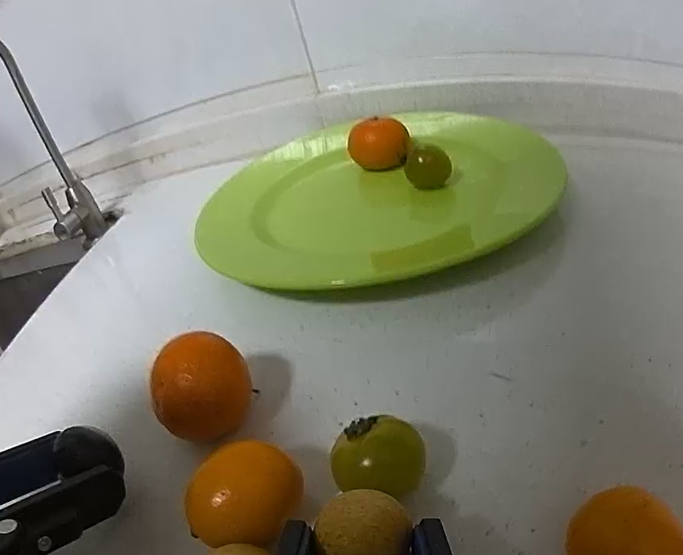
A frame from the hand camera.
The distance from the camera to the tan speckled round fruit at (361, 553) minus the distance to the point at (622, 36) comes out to -20 centimetres.
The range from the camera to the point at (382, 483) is 13 centimetres.
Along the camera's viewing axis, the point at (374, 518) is 10 centimetres out.
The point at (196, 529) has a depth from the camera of 13 centimetres.
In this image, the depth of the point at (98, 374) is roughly 24 centimetres.
